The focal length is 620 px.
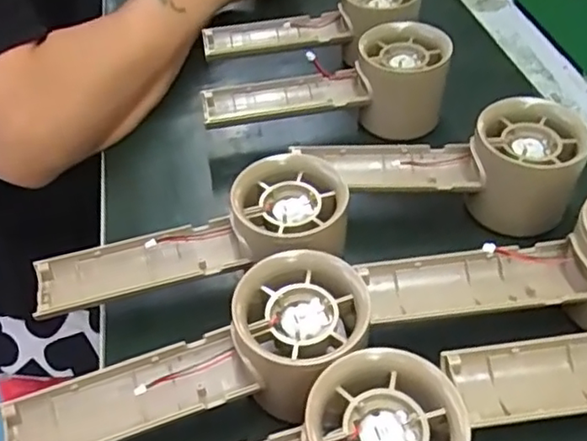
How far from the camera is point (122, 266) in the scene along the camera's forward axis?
1.046 feet

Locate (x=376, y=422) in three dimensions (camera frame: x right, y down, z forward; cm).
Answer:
(3.1, 7.5, 23.3)

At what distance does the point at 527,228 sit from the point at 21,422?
0.875ft

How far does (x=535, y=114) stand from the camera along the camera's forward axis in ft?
1.106

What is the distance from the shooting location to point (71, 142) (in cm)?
37.6

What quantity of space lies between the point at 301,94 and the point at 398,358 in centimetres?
22.1

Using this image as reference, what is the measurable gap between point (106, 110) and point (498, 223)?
0.808ft

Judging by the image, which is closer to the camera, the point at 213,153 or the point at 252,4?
the point at 213,153

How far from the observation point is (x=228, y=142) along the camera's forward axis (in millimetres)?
412

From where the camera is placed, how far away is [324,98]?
1.336ft

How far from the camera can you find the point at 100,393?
264mm

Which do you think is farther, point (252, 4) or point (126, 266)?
point (252, 4)

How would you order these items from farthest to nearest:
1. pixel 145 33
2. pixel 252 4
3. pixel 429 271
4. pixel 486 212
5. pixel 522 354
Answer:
pixel 252 4
pixel 145 33
pixel 486 212
pixel 429 271
pixel 522 354

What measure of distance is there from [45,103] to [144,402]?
0.183 m

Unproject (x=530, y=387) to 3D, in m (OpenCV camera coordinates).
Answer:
(0.100, 0.070, 0.265)

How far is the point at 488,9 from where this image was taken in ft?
1.698

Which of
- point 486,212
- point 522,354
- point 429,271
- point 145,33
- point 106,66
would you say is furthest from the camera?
point 145,33

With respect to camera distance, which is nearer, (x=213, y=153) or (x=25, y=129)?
(x=25, y=129)

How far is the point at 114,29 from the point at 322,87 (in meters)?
0.140

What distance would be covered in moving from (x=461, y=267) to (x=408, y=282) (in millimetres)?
27

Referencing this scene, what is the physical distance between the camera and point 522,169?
31.9 cm

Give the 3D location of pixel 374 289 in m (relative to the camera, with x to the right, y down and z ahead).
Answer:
(0.039, 0.033, 0.301)

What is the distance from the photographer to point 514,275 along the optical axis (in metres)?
0.300
